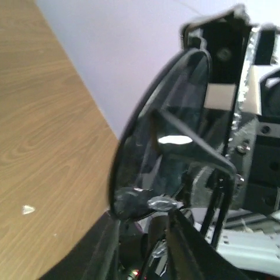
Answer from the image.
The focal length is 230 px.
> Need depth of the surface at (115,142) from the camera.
Somewhere near 62.1 cm.
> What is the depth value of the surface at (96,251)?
Estimated at 6.2 cm.
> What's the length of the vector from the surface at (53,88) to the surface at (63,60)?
I'd say 10.5 cm.
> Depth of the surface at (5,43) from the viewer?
That's 40.2 cm.
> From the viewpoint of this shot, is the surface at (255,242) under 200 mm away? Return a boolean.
false
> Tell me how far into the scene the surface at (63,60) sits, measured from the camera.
The depth is 54.1 cm.
